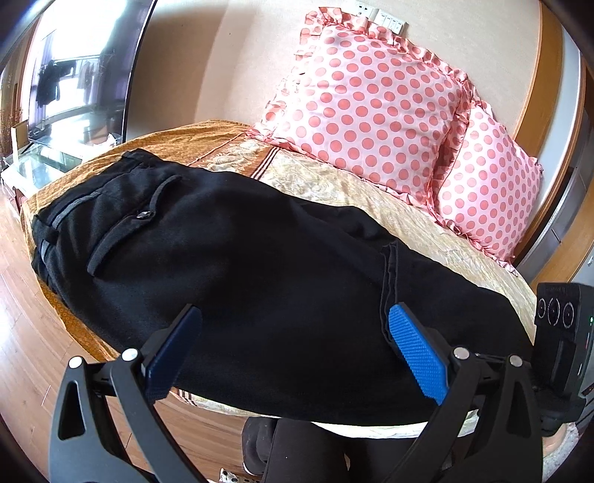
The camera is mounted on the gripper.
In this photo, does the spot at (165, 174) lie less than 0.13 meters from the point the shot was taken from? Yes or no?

no

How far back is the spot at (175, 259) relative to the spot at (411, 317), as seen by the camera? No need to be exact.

The gap is 0.05 meters.

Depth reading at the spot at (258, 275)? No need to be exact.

About 0.17 meters from the camera.

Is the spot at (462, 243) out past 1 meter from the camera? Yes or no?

no

